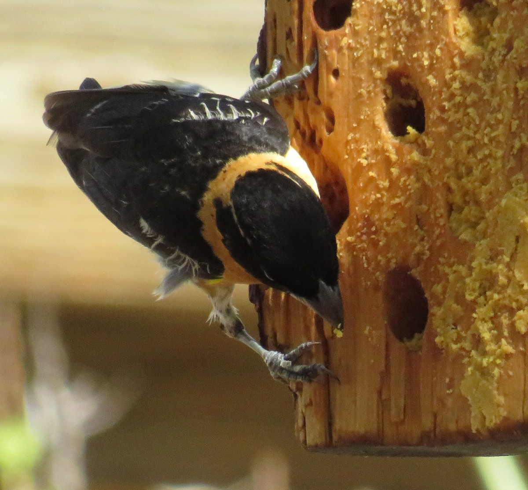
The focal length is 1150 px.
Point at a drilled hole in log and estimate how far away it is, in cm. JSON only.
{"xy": [405, 305], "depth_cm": 42.6}
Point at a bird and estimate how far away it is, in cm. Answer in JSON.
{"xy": [207, 191], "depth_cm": 45.1}
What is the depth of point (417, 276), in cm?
41.2
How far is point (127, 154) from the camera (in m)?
0.484
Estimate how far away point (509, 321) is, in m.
0.393
